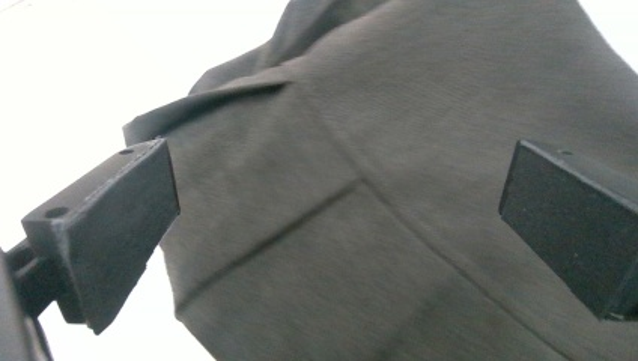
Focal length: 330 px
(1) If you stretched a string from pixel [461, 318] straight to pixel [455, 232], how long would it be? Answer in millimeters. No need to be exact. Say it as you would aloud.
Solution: thirty millimetres
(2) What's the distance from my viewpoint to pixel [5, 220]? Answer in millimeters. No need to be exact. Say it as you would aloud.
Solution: one hundred seventy-two millimetres
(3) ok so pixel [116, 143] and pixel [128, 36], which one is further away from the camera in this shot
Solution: pixel [128, 36]
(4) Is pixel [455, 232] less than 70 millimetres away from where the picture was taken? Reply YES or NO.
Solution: NO
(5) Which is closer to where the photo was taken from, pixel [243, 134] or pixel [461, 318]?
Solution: pixel [461, 318]
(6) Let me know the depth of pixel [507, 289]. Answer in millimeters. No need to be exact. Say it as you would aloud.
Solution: one hundred fifteen millimetres
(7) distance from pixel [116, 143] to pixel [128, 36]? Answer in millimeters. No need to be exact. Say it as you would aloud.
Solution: ninety-one millimetres
